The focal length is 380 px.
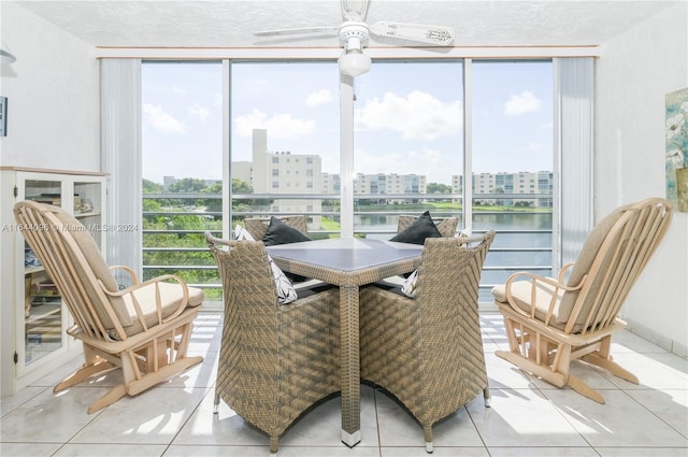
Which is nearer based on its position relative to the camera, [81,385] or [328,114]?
[81,385]

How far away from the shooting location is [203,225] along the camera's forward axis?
16.5ft

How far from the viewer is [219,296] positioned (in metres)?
4.39

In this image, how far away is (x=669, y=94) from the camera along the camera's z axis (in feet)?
9.24

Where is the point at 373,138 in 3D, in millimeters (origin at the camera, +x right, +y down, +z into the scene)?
(344, -1050, 4426)

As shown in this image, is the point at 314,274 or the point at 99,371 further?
the point at 99,371

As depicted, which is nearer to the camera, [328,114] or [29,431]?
[29,431]

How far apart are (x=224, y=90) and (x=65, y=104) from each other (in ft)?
4.40

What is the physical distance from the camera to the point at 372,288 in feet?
6.32

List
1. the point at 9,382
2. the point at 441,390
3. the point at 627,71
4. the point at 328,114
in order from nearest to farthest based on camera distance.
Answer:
the point at 441,390
the point at 9,382
the point at 627,71
the point at 328,114

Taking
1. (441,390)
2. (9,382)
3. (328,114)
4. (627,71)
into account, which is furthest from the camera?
(328,114)

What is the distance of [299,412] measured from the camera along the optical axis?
1701 mm

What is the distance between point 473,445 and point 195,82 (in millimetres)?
5164

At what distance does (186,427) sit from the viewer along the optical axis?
185cm

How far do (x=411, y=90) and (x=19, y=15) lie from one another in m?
3.74

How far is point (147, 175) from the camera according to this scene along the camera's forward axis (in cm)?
434

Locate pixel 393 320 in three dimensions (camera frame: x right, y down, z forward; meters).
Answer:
(0.23, 0.43, 1.77)

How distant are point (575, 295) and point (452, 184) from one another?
7.60 ft

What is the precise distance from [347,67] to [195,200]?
346 cm

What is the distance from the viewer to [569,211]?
3.67 meters

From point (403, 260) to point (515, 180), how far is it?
3224mm

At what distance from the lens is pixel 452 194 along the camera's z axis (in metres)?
4.06

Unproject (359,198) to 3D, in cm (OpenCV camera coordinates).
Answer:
(16, -31, 398)
